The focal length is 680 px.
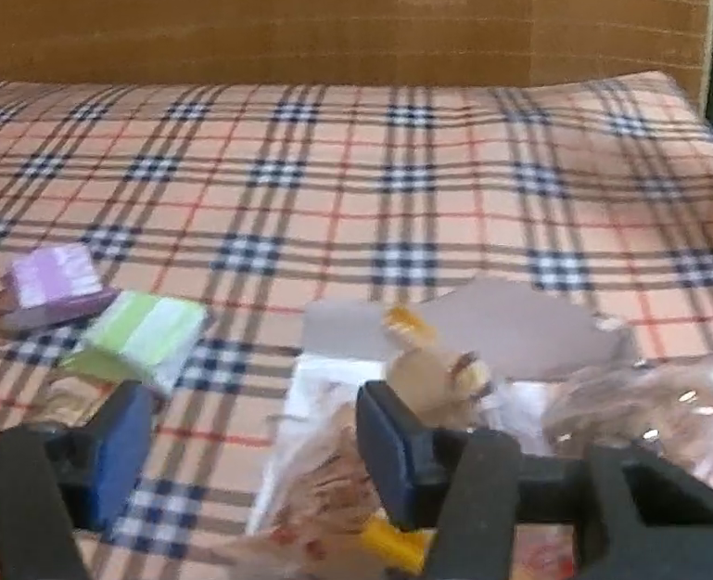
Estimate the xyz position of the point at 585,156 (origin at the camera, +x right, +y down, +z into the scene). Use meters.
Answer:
(0.190, -0.105, 0.551)

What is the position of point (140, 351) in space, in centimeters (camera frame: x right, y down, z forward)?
(-10.9, 3.2, 34.9)

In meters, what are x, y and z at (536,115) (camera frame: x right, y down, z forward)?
(0.161, -0.149, 0.597)

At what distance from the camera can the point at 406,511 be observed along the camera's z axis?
0.099 metres

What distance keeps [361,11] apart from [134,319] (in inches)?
22.67

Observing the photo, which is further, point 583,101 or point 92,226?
point 583,101

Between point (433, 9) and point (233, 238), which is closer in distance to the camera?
point (233, 238)

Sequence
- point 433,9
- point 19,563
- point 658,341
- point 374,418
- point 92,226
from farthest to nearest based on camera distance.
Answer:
point 433,9, point 92,226, point 658,341, point 374,418, point 19,563

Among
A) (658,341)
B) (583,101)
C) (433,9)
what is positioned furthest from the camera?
(433,9)

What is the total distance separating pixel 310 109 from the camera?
2.012ft

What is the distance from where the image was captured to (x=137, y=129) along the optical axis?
1.954ft

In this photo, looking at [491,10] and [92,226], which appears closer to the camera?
[92,226]

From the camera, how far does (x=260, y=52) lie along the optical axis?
0.825m

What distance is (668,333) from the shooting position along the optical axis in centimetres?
38.9

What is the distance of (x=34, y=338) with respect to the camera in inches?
14.65

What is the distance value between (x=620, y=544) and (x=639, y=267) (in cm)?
40.5

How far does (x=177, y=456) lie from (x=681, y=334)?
0.289 m

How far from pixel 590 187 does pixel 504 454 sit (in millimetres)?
460

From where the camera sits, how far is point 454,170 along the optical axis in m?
0.530

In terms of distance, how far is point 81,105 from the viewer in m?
0.650

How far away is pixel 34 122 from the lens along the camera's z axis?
2.026 feet

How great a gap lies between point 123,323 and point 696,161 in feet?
1.544

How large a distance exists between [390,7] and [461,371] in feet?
2.257
